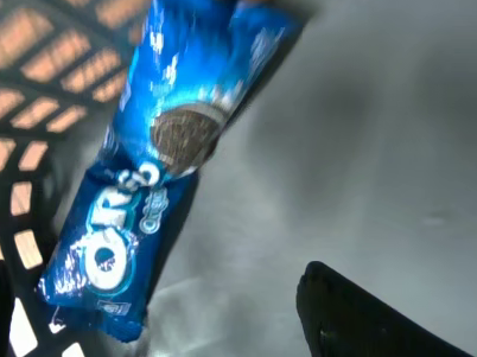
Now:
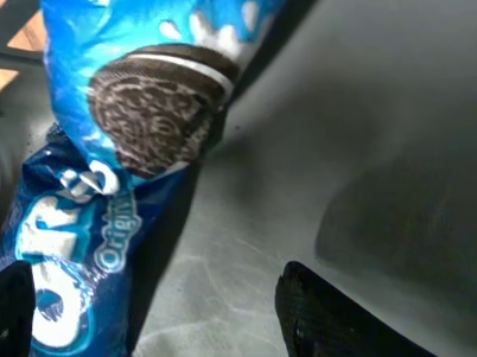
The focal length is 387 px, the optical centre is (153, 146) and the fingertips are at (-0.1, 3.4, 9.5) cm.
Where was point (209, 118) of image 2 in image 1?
[209, 142]
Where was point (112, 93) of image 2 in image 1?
[165, 125]
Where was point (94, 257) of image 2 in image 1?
[139, 225]
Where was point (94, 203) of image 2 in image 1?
[140, 191]
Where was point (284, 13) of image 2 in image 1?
[251, 85]
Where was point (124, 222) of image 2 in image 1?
[157, 204]
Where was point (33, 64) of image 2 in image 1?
[98, 110]
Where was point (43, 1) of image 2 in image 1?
[134, 77]
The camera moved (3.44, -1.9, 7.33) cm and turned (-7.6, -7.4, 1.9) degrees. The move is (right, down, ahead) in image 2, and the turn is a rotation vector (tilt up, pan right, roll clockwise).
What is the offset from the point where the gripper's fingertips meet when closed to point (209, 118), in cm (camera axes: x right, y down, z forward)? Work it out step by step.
Same point in image 1: (209, 142)
Lens distortion: small
Without the rotation = (209, 142) rotated by (7.6, 7.4, -1.9) degrees = (261, 87)
Parallax in x = 261 - 209 = 52 px
Pixels from centre = 261 - 153 = 108 px
Depth = (focal length · move right - pixels from centre · move ahead) / parallax = (387 · 3.44 - 108 · 7.33) / 52 = (1331.28 - 791.64) / 52 = 539.64 / 52 = 10.4 cm
Right of the camera = (x - centre x) · depth / focal length = (209 - 153) · 10.4 / 387 = 1.5 cm
Down from the camera = (y - centre y) · depth / focal length = (118 - 146) · 10.4 / 387 = -0.8 cm
Offset = (right, down, depth) - fingertips = (1.5, -0.8, 10.4) - (-0.1, 3.4, 9.5) = (1.6, -4.2, 0.9) cm
Would closing now pinch that exact spot? no
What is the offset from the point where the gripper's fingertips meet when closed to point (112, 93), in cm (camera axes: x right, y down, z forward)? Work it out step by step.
Same point in image 1: (165, 125)
Lens distortion: small
Without the rotation = (165, 125) rotated by (7.6, 7.4, -1.9) degrees = (215, 71)
Parallax in x = 215 - 112 = 103 px
Pixels from centre = 215 - 153 = 62 px
Depth = (focal length · move right - pixels from centre · move ahead) / parallax = (387 · 3.44 - 62 · 7.33) / 103 = (1331.28 - 454.46) / 103 = 876.82 / 103 = 8.5 cm
Right of the camera = (x - centre x) · depth / focal length = (112 - 153) · 8.5 / 387 = -0.9 cm
Down from the camera = (y - centre y) · depth / focal length = (93 - 146) · 8.5 / 387 = -1.2 cm
Offset = (right, down, depth) - fingertips = (-0.9, -1.2, 8.5) - (-0.1, 3.4, 9.5) = (-0.8, -4.6, -1.0) cm
Would closing now pinch that exact spot? no
